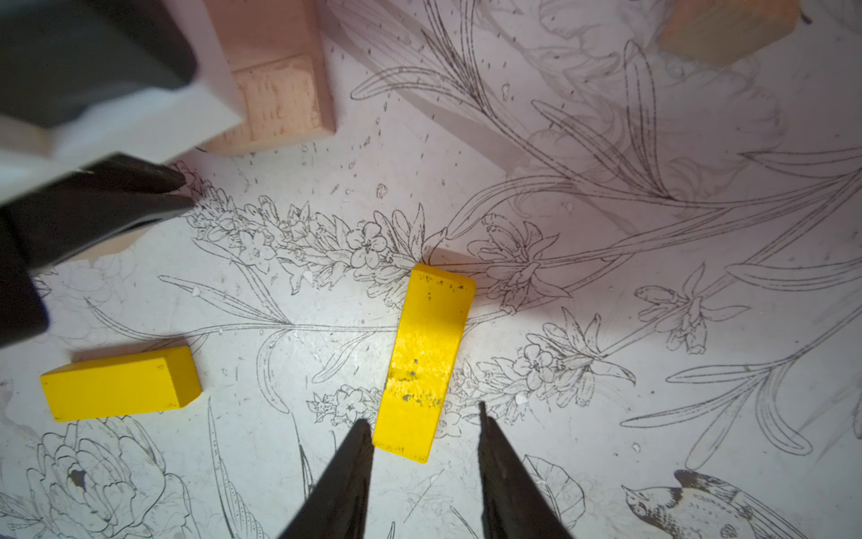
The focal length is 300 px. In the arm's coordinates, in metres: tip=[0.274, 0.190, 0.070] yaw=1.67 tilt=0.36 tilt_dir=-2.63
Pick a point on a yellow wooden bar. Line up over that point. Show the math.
Yellow wooden bar: at (425, 354)
Where the gripper would land: (441, 364)
Gap right in the image ~ -0.008 m
Gap up in the image ~ 0.004 m
Image right, in the arm's axes = (cos(yaw), sin(yaw)) = (cos(1.67), sin(1.67)) = (-0.099, 0.995)
Image up, in the arm's axes = (-sin(yaw), cos(yaw)) = (-0.995, -0.099)
Move = gap right * image right + gap up * image up = -0.008 * (-0.099, 0.995) + 0.004 * (-0.995, -0.099) = (-0.003, -0.008) m
Target = tip + move = (0.274, 0.190) + (-0.003, -0.008) = (0.271, 0.182) m
Length of the move = sqrt((-0.003)**2 + (-0.008)**2) = 0.009 m
Lined up before the move (within 0.02 m)? 0.009 < 0.02, so yes
